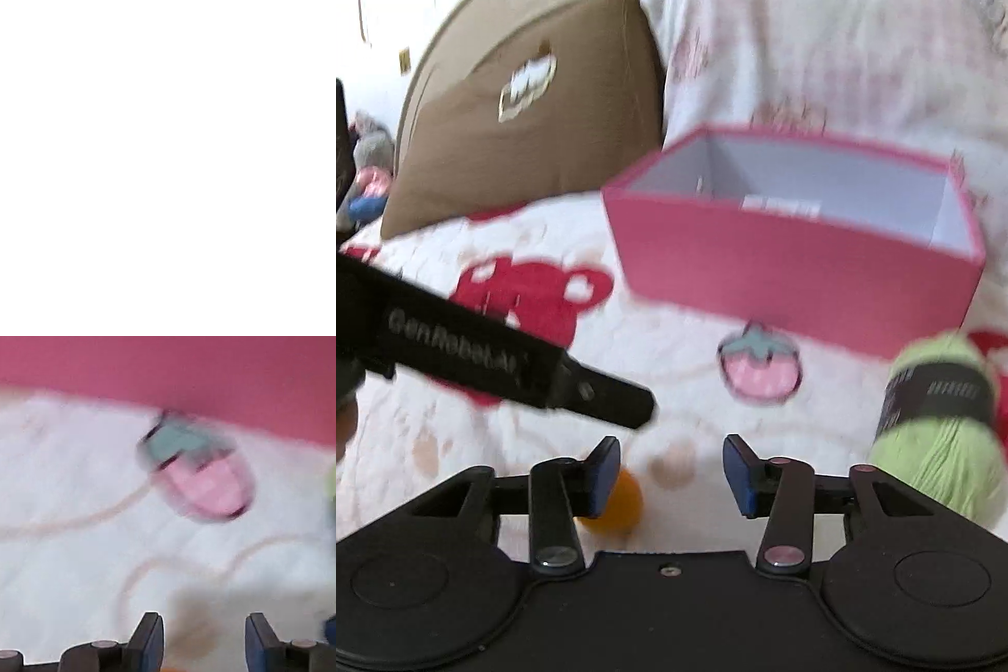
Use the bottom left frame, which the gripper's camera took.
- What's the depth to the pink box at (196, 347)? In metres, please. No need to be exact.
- Somewhere near 0.24 m.
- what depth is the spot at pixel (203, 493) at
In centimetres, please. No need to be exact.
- About 27 cm.
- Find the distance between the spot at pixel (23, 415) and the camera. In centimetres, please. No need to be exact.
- It's about 25 cm away.
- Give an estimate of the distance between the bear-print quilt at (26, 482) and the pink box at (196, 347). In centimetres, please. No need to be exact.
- I'd say 12 cm.
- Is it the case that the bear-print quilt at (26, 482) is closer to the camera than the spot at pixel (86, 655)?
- No.
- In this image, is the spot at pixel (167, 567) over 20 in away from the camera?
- No.
